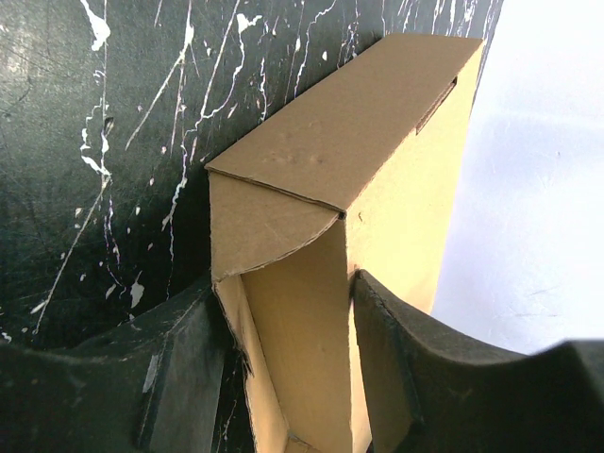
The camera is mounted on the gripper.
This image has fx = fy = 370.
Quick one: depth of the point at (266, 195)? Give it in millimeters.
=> It's about 124 mm away.
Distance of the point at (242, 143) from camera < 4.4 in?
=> No.
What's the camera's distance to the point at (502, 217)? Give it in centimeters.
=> The depth is 69.1 cm.
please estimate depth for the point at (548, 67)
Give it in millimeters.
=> 638 mm from the camera.
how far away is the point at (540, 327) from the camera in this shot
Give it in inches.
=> Depth: 26.9 in.
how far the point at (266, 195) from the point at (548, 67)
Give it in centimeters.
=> 73.7 cm or so.
